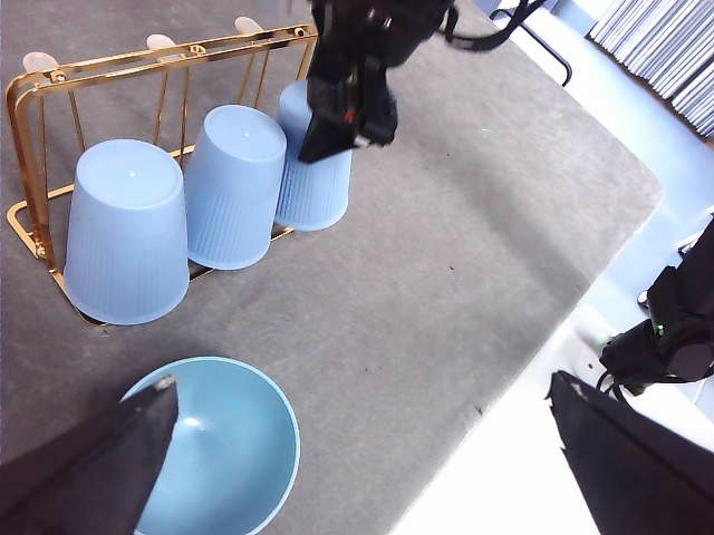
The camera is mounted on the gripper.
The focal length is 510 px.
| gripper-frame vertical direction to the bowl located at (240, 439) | down |
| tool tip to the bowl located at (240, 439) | 0.281 m |
